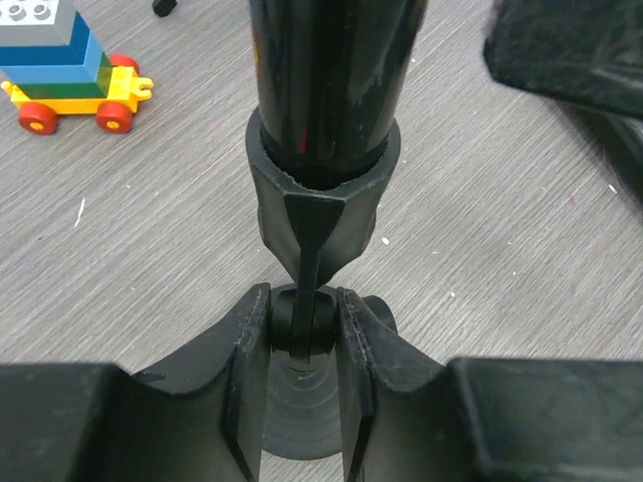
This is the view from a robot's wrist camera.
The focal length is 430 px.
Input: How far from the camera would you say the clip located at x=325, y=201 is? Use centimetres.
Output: It's 10.3 cm away.
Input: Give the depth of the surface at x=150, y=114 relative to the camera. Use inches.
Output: 14.4 in, roughly.
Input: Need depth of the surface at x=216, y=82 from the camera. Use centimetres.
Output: Estimated at 37.6 cm.
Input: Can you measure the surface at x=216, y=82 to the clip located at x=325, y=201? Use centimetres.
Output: My estimate is 31.6 cm.
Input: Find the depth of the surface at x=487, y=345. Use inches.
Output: About 12.0 in from the camera.
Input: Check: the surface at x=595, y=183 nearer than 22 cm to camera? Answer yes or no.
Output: no
